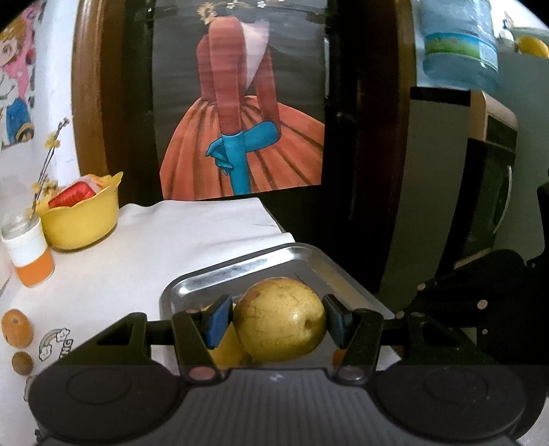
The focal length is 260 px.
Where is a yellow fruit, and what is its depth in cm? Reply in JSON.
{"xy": [279, 319], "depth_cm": 12.5}
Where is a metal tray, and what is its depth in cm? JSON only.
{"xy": [302, 262], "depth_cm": 32.9}
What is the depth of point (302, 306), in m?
0.129
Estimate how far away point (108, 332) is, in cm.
7.4
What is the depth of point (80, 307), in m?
0.251
